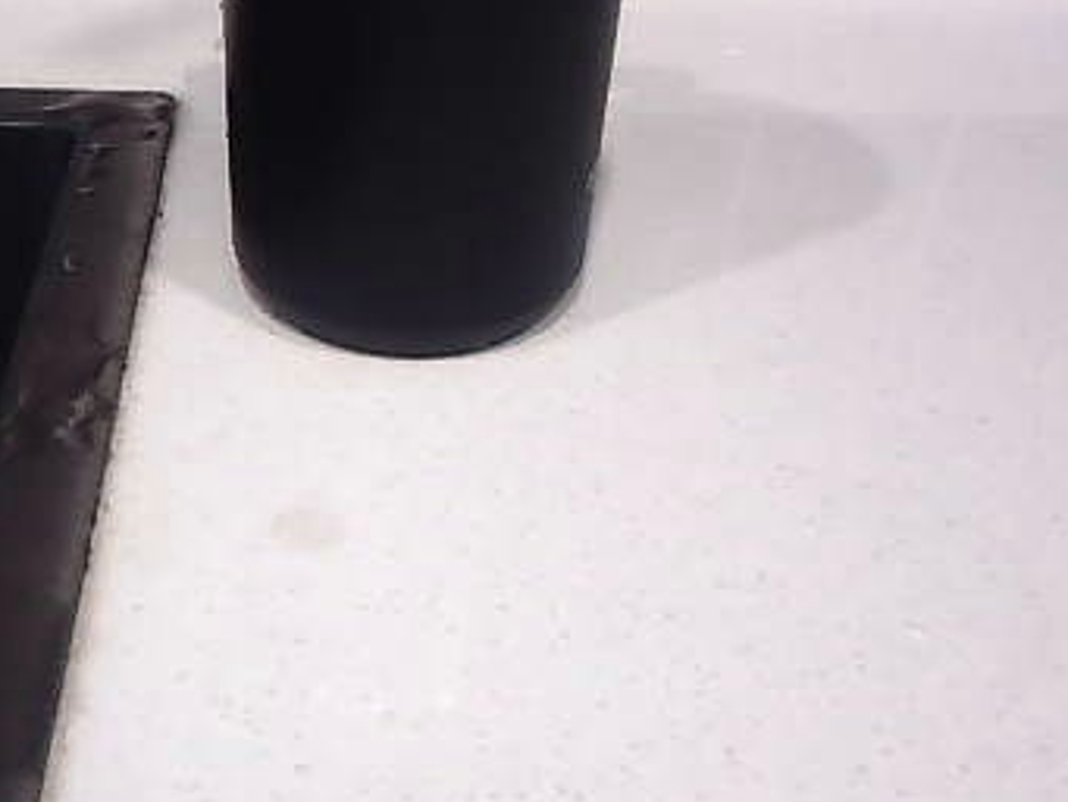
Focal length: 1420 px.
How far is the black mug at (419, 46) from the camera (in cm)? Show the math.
True size ≈ 8.1 cm
Opposite edges: (223, 46), (615, 46)
Apparent size = 615 − 223 = 392 px
Distance from the camera = focal length × true size ÷ apparent size = 1420 × 8.1 ÷ 392 = 29.3 cm
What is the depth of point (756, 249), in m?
0.356
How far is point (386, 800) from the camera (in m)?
0.221
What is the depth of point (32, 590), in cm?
25.1
